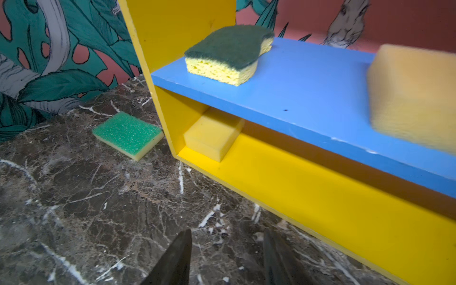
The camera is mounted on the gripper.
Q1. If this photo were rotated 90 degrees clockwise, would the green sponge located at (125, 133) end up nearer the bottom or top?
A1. Top

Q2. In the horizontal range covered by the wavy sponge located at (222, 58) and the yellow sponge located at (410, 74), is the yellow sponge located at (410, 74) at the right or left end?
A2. Right

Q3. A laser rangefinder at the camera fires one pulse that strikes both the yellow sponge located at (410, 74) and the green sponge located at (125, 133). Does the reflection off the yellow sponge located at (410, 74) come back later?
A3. No

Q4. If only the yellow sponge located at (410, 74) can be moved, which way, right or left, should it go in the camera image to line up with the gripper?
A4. Left

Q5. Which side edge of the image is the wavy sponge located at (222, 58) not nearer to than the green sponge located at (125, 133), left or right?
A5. Left

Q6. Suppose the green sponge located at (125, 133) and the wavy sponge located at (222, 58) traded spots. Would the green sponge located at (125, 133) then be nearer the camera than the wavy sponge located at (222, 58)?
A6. Yes

